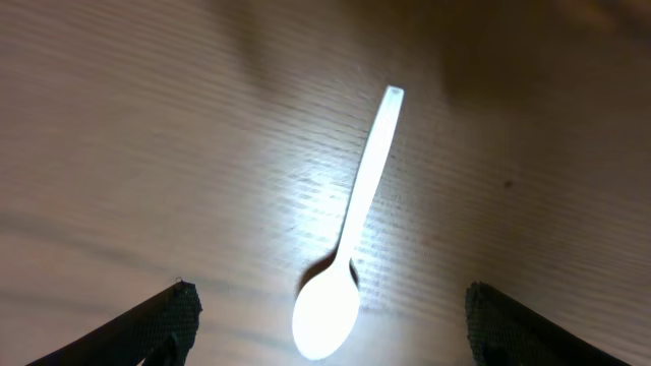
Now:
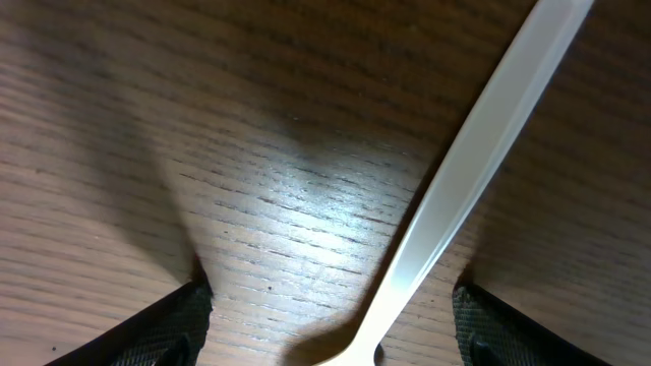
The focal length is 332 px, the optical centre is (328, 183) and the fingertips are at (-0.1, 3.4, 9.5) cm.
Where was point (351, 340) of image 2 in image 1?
[334, 258]
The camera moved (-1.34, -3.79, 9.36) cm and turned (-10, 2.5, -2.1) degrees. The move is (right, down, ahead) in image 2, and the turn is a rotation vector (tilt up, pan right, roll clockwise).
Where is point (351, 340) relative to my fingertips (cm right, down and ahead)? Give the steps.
Match in image 1: (334, 258)
Lens distortion: small
With the camera's turn undone = (334, 258) rotated by (10, -2.5, 2.1) degrees = (318, 199)
Shift in y = 199 - 340 = -141 px
Pixels from centre = 199 - 183 = 16 px
Depth = (focal length * move down - pixels from centre * move ahead) / shift = (332 * (-3.79) - 16 * 9.36) / (-141) = (-1258.28 - 149.76) / (-141) = -1408.04 / (-141) = 10.0 cm
Right of the camera = (x - centre x) * depth / focal length = (351 - 328) * 10.0 / 332 = 0.7 cm
Down from the camera = (y - centre y) * depth / focal length = (340 - 183) * 10.0 / 332 = 4.7 cm
From the fingertips = (right, down, depth) - fingertips = (0.7, 4.7, 10.0) - (-0.1, 3.4, 9.5) = (0.8, 1.3, 0.5) cm
Is that point where the fingertips would close? maybe
